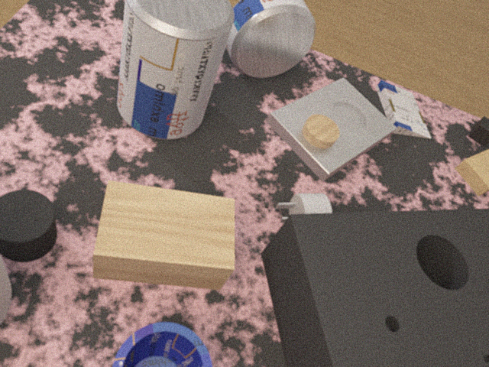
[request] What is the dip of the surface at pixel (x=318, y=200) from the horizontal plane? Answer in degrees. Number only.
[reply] 7
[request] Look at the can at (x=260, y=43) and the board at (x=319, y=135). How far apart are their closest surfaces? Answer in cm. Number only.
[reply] 3
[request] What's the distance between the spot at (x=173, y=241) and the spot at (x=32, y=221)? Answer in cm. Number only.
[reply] 8
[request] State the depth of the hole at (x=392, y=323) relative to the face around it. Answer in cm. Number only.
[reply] 1
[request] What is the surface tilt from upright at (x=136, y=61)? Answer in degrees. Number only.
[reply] 0
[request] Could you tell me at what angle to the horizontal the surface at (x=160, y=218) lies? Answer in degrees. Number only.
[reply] 0
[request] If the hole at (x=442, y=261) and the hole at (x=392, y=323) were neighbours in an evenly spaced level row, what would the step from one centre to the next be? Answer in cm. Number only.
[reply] 7
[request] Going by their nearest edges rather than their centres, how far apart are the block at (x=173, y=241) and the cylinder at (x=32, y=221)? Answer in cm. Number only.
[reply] 3
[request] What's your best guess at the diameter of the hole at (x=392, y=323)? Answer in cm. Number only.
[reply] 1
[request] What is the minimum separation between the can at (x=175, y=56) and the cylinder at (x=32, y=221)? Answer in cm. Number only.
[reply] 10
